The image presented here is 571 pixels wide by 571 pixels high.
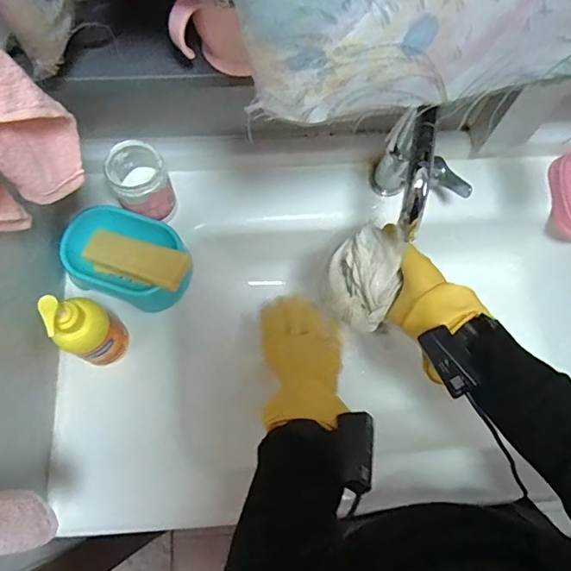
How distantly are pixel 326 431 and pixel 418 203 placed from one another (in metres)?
0.247

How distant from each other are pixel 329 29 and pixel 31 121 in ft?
0.746

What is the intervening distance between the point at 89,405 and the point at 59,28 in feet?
1.485

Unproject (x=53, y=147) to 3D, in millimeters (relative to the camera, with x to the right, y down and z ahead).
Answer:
(-193, -115, 419)

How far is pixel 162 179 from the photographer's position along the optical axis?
2.104 feet

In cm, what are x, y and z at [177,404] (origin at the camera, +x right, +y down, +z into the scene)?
(-14.7, 16.1, 68.5)

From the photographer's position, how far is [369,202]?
2.431 feet

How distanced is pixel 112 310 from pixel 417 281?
0.396 meters

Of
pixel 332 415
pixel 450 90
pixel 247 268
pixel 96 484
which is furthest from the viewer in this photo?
pixel 247 268

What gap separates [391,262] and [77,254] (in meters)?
0.384

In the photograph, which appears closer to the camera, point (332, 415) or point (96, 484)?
point (332, 415)

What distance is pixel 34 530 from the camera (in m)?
0.381

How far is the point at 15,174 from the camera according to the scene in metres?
0.382

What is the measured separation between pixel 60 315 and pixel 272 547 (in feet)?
0.986

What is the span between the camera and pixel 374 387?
2.572ft

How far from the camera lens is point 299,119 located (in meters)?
0.346

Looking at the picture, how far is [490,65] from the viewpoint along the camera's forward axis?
36.1cm

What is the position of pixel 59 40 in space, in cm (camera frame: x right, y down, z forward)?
(-16.3, -17.7, 36.4)

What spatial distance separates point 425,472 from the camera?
2.058 ft

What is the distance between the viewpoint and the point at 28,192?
412 mm

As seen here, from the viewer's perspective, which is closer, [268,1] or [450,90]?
[268,1]

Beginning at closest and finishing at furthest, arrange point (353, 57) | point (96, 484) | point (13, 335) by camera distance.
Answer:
point (353, 57) < point (13, 335) < point (96, 484)

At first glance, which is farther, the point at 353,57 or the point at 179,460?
the point at 179,460
